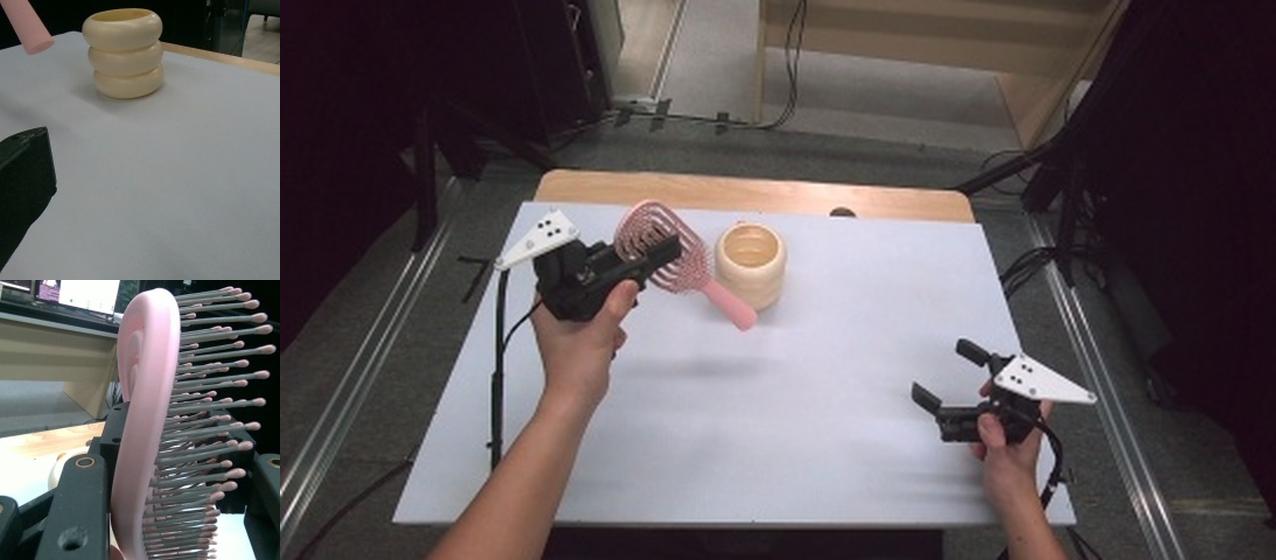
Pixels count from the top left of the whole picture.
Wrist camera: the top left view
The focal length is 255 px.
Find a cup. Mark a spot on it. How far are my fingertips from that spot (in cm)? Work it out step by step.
Where the fingertips would meet: at (180, 154), depth ~ 11.2 cm
Cup: at (126, 51), depth ~ 31.0 cm
Ahead = object depth - fingertip depth = 31.0 - 11.2 = 19.8 cm
Right of the fingertips ~ -5.0 cm
Down from the fingertips ~ -11.4 cm
Straight-line distance = sqrt(ahead**2 + right**2 + down**2) = sqrt(19.8**2 + (-5.0)**2 + (-11.4)**2) = 23.4 cm
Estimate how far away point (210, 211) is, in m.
0.194
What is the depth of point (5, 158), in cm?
6.7
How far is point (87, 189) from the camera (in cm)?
21.9
